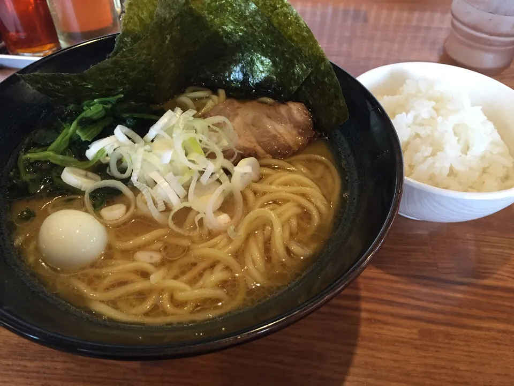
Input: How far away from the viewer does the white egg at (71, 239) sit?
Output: around 27.8 cm
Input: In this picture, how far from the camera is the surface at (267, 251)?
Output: around 29.3 cm
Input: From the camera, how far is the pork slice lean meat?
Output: around 33.4 cm
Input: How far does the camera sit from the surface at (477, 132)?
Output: around 33.2 cm
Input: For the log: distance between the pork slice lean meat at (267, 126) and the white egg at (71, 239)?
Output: around 12.0 cm
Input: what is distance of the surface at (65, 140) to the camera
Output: around 31.4 cm
